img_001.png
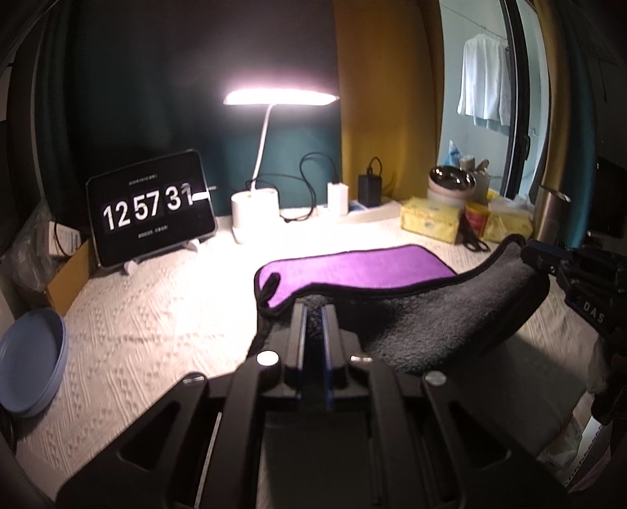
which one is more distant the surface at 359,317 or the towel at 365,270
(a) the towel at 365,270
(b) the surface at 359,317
a
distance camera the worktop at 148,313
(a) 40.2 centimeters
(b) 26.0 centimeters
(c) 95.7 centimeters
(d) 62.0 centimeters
b
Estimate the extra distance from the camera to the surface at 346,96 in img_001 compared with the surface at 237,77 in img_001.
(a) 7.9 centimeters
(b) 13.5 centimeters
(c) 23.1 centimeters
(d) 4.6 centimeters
a
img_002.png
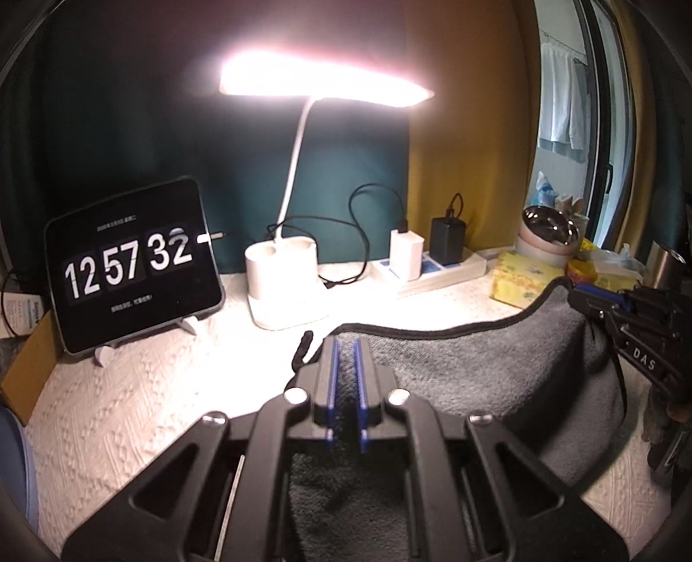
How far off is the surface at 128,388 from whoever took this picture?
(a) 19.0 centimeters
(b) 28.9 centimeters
a
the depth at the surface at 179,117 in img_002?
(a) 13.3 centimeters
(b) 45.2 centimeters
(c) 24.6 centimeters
c
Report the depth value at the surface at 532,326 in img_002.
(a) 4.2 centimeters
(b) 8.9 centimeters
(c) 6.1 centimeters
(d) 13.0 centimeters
d
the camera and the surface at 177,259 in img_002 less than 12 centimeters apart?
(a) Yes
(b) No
b
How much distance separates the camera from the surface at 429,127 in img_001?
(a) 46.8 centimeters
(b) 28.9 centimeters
a
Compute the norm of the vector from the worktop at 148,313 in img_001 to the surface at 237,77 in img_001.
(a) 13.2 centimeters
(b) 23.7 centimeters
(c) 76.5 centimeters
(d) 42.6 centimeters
d
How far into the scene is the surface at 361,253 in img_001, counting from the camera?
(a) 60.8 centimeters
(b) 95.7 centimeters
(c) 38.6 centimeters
c
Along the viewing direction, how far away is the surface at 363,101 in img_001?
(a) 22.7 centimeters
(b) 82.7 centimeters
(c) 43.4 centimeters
c
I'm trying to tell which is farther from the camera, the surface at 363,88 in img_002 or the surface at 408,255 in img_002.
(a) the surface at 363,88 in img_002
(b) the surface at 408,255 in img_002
b
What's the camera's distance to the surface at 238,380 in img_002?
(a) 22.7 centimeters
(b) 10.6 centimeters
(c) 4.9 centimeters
a
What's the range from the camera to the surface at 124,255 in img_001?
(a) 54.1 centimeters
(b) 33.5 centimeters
b
